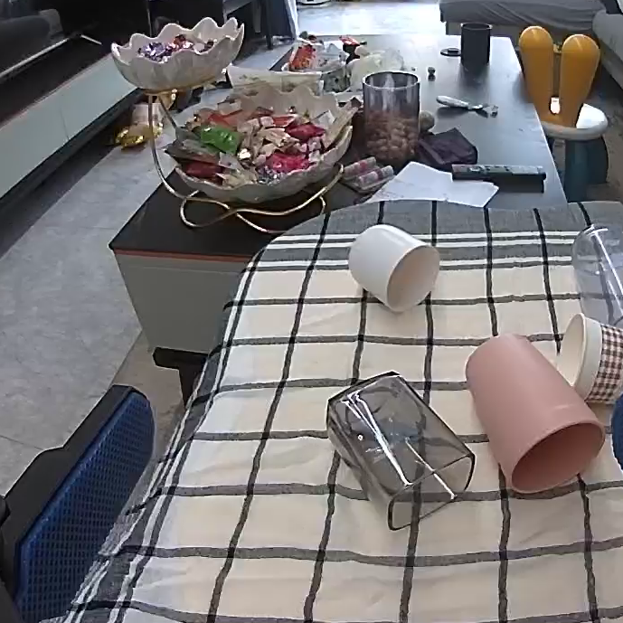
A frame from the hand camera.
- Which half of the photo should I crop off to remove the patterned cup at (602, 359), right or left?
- right
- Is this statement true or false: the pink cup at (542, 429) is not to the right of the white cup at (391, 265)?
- false
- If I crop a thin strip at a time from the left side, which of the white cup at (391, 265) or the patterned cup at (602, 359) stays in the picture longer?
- the patterned cup
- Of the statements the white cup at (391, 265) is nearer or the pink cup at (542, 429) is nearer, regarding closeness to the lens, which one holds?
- the pink cup is nearer
